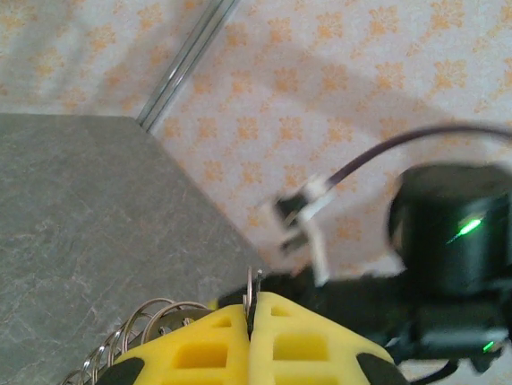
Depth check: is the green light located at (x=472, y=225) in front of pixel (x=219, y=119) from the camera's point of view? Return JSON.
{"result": true}

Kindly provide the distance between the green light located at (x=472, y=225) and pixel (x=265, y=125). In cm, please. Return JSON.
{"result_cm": 56.2}

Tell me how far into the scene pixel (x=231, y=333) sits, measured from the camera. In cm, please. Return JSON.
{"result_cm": 7.4}

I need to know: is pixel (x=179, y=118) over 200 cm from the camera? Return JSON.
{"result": false}

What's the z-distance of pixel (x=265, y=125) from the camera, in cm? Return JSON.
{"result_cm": 71.7}

